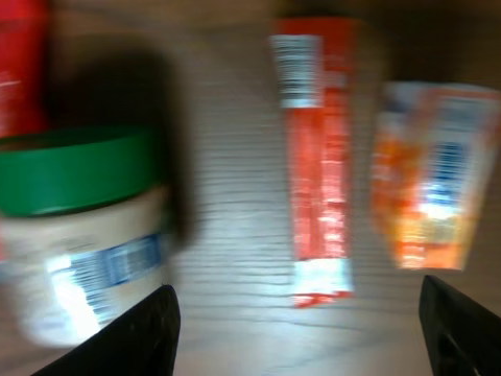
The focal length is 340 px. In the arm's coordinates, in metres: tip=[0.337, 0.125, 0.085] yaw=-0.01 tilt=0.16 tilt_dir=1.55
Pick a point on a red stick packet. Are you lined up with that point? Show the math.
Red stick packet: at (311, 41)
Where the gripper would land: (291, 203)
Error right in the picture ≈ 0.008 m
Error up in the picture ≈ 0.082 m
Picture right, in the arm's axes = (cos(yaw), sin(yaw)) = (cos(-0.01), sin(-0.01)) = (1.000, -0.010)
Picture up, in the arm's axes = (-sin(yaw), cos(yaw)) = (0.010, 1.000)
Move = error right * picture right + error up * picture up = 0.008 * (1.000, -0.010) + 0.082 * (0.010, 1.000) = (0.009, 0.082) m
Goal = tip + move = (0.337, 0.125) + (0.009, 0.082) = (0.346, 0.207) m
Length of the move = sqrt(0.009^2 + 0.082^2) = 0.082 m
Lined up (within 0.02 m)? 0.082 >= 0.02, so no
